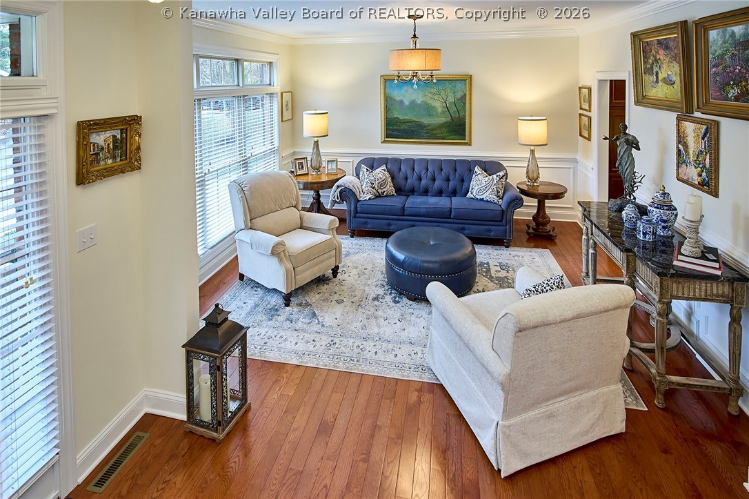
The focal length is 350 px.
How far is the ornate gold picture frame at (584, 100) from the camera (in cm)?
452.3
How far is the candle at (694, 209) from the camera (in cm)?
215.0
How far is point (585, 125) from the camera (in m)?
4.585
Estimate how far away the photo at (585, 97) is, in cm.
452.3
